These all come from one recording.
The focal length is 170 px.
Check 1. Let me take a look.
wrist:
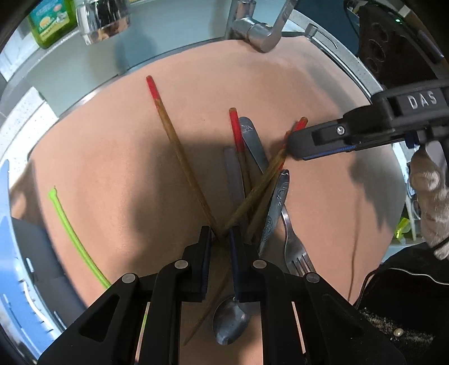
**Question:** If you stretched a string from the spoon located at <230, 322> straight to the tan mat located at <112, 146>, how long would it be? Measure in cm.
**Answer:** 19.1

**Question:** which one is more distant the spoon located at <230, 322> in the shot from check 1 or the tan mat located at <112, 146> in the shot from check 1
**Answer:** tan mat

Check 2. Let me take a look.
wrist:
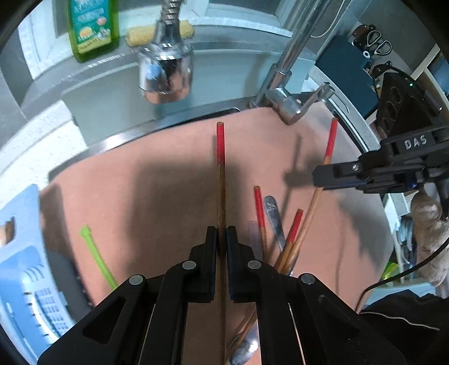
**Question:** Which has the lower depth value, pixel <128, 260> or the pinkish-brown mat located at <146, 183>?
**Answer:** pixel <128, 260>

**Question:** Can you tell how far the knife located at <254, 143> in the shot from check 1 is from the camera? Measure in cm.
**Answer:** 15.4

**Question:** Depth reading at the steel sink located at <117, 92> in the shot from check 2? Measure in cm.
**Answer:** 16.9

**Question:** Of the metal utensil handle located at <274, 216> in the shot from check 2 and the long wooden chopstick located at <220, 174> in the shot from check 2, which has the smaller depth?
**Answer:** long wooden chopstick

